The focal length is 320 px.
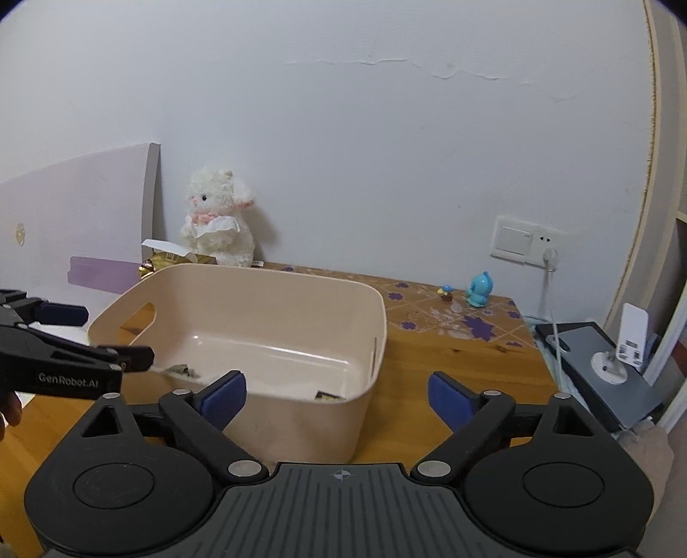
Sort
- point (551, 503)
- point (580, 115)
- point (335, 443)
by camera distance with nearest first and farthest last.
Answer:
point (551, 503) < point (335, 443) < point (580, 115)

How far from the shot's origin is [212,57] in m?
0.521

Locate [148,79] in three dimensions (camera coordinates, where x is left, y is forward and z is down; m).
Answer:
(0.492, 0.550, -0.562)

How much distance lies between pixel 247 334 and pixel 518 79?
69.9cm

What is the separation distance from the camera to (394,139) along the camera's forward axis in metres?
0.574

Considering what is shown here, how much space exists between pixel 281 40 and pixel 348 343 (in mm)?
620

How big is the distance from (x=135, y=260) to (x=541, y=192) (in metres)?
0.957

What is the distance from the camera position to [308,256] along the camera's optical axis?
2.364 feet

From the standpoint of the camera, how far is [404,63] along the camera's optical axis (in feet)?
1.619

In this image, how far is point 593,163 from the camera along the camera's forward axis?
50.1 cm

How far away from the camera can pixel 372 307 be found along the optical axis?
0.382 m

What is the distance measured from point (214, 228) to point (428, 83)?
0.509 meters

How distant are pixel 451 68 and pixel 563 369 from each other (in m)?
0.643

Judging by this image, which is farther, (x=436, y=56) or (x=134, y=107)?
(x=134, y=107)

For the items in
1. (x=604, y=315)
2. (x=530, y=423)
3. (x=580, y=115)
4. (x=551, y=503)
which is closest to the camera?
(x=551, y=503)

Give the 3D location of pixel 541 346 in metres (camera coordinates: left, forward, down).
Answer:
(-0.424, 0.594, 0.094)

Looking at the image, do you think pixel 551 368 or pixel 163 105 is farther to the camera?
pixel 163 105

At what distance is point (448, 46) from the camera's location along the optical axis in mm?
459

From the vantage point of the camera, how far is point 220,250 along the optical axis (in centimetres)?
60.1

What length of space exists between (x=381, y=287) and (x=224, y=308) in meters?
0.338

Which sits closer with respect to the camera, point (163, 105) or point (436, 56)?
point (436, 56)

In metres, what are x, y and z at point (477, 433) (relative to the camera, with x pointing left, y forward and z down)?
(-0.033, 0.070, 0.032)

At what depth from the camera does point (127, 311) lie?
328 mm
